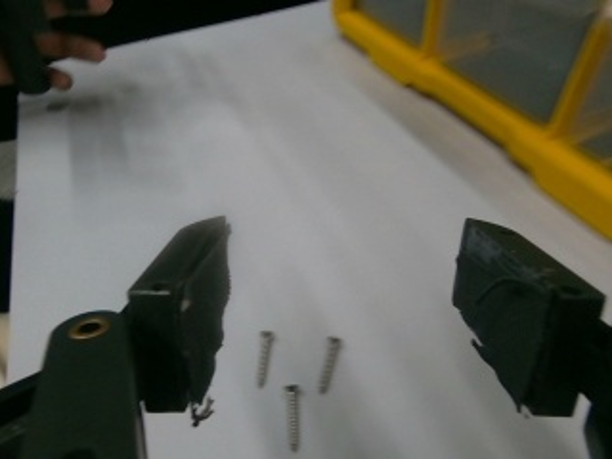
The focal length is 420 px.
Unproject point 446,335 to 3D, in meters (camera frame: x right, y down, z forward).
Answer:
(0.064, 0.048, 0.188)

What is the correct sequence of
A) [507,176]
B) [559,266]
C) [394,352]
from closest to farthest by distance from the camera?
[559,266], [394,352], [507,176]

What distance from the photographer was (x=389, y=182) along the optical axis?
0.858ft

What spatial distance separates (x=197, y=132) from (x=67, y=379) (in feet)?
0.909

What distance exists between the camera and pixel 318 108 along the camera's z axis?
1.074 feet

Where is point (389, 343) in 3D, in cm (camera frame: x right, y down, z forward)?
(3.7, 5.1, 18.8)

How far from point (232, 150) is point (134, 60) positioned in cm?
19.1

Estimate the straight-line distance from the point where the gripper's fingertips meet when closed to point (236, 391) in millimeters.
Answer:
97

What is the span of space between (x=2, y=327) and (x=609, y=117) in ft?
1.272

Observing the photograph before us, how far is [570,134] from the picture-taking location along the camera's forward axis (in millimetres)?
231

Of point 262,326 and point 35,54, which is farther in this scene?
point 35,54

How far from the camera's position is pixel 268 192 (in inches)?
10.33

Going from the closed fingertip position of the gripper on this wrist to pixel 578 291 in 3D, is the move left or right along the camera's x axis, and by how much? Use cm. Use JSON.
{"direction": "right", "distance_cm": 3.9}

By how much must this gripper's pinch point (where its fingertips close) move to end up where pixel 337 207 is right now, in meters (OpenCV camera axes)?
(0.011, -0.020, 0.137)

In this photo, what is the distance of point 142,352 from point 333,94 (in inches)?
11.94

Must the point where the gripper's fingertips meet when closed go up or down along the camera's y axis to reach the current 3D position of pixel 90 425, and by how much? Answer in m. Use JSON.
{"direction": "down", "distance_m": 0.017}

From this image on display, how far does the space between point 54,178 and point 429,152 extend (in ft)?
0.844

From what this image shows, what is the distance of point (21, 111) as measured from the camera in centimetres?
34.9

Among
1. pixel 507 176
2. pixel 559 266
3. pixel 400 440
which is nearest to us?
pixel 559 266

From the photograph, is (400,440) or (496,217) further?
(496,217)

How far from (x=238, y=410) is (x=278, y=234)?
9.8 cm

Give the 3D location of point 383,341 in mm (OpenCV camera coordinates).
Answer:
(35, 51, 188)

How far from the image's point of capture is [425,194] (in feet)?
0.828

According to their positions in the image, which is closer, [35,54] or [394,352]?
[394,352]

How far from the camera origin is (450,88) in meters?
0.295

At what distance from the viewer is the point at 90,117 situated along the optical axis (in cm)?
33.4

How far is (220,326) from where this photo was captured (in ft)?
0.296
